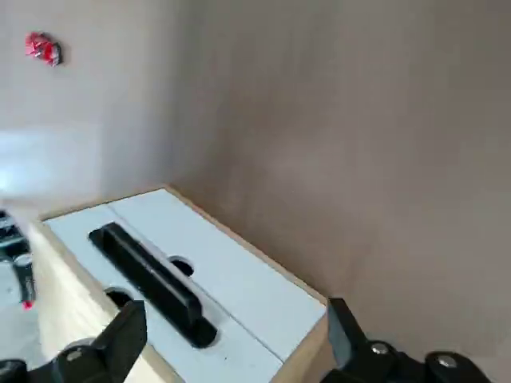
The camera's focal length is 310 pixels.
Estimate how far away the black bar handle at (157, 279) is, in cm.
31.0
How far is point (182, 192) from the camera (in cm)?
52.4
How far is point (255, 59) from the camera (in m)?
0.375
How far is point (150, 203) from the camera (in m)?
0.458
